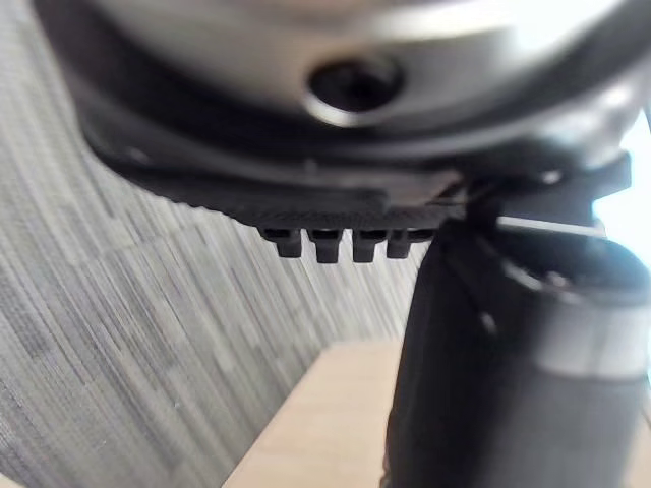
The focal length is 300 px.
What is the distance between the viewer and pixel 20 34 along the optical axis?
546mm

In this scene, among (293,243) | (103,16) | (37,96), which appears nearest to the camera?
(103,16)

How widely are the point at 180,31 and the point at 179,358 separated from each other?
2.730ft

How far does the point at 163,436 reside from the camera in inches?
26.82

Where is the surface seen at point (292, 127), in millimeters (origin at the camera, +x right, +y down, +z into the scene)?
(-7, -20, 46)

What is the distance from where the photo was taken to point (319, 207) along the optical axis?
6.4 centimetres

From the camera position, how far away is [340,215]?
8.0cm

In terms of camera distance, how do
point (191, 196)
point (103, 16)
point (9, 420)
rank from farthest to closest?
1. point (9, 420)
2. point (191, 196)
3. point (103, 16)

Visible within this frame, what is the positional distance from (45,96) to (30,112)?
1.94 inches

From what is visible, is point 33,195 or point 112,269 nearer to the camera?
point 33,195

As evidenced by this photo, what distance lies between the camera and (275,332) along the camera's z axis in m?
1.01

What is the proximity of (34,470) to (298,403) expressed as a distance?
0.58 m

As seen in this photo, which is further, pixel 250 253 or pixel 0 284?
pixel 250 253

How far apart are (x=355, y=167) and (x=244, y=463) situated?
90.9 centimetres

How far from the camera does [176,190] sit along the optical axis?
2.36 inches

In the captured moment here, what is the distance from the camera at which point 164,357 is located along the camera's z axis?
708 mm

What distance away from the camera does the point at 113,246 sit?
650 millimetres

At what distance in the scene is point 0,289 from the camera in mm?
495

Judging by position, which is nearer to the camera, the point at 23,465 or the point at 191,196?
the point at 191,196

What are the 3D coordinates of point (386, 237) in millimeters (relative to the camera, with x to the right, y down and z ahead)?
(19, -10, 124)

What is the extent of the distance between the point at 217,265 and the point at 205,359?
0.25 meters

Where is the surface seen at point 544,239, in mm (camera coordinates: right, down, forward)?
(33, -3, 49)

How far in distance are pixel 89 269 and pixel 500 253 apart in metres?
0.77
